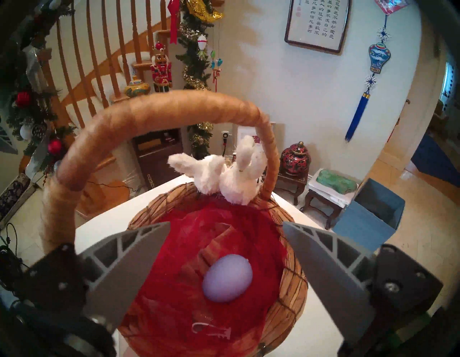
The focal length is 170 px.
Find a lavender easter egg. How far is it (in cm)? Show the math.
Location: (227, 277)
Endpoints: (207, 298), (248, 260)
Span in the image = √((248 - 207)² + (298 - 260)²) = 56 px
Real span ≈ 5.3 cm
Depth = focal length × real span / span in the image = 170 × 5.3 / 56 = 16.1 cm
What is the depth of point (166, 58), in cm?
82.7
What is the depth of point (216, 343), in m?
0.13
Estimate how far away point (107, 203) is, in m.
1.11
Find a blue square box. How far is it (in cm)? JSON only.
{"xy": [368, 224], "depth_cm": 97.7}
